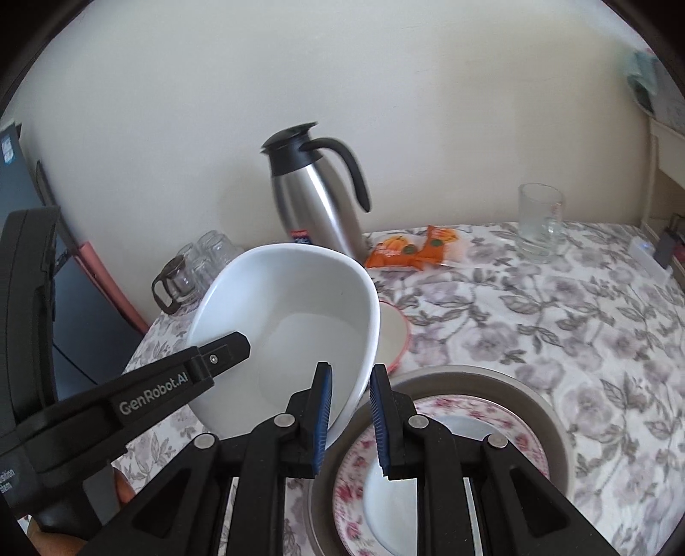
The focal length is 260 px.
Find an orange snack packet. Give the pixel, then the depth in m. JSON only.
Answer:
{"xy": [411, 250], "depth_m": 0.417}

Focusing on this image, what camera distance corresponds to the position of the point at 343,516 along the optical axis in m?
0.165

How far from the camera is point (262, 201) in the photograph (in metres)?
0.585

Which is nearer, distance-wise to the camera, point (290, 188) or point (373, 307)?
point (373, 307)

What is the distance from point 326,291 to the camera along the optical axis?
6.21 inches

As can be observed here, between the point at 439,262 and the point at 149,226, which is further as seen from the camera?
the point at 149,226

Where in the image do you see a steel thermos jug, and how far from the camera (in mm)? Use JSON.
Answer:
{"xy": [317, 205], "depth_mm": 386}

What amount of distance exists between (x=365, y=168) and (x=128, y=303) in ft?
5.091

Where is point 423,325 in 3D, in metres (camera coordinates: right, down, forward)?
(0.103, 0.033, 0.346)

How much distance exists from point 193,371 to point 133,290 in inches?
57.42

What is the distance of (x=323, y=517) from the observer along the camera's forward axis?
167mm

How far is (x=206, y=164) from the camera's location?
52.9cm

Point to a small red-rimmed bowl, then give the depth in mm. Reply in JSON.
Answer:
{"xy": [394, 334], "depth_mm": 294}

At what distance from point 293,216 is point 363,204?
113 mm

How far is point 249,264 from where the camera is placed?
0.156 m

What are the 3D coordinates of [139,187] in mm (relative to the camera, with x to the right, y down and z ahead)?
(-679, -376, 599)

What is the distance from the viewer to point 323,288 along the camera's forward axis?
0.157 meters

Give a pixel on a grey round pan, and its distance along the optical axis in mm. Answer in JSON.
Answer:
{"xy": [471, 377], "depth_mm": 218}

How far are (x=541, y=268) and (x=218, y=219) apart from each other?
2.503 feet

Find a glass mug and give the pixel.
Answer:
(537, 227)

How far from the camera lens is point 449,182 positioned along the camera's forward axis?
0.462 meters

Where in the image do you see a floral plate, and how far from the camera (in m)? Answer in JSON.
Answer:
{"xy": [511, 427], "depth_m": 0.177}

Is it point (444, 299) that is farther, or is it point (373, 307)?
point (444, 299)
